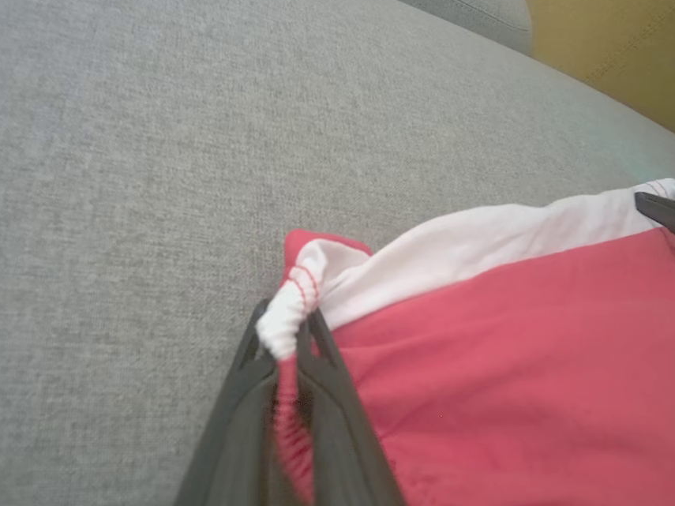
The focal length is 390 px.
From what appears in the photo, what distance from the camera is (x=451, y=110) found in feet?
0.71

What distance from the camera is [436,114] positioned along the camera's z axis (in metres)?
0.20

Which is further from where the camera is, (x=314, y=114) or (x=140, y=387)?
(x=314, y=114)

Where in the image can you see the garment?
[531,371]

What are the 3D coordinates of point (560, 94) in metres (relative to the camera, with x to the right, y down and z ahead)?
(0.168, -0.120, 0.317)

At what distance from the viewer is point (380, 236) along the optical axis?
5.73 inches

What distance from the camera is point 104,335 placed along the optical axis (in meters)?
0.09

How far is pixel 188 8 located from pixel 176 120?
2.78 inches

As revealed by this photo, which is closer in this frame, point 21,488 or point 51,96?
point 21,488

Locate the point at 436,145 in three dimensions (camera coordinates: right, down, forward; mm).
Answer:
(45, -50, 190)

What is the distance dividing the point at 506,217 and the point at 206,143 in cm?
12.7

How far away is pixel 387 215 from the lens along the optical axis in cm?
15.2

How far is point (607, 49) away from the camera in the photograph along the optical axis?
1.775 feet

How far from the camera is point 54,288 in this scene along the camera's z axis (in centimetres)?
8.7

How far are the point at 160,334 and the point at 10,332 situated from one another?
0.112 feet

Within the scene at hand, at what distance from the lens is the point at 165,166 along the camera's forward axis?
0.388 ft

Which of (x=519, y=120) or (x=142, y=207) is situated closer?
(x=142, y=207)

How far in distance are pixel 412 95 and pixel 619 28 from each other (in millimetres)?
493
